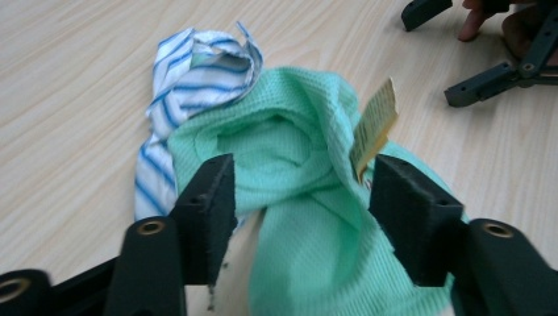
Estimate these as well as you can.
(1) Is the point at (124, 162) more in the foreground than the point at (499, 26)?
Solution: Yes
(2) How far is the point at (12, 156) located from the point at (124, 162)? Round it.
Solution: My estimate is 6 cm.
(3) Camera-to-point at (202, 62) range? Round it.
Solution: Estimated at 17 cm.
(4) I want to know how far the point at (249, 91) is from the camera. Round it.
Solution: 16 cm or so.
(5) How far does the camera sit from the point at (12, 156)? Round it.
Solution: Around 17 cm.
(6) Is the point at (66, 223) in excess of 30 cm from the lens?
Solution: No
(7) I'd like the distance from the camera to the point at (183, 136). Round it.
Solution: 16 cm from the camera.
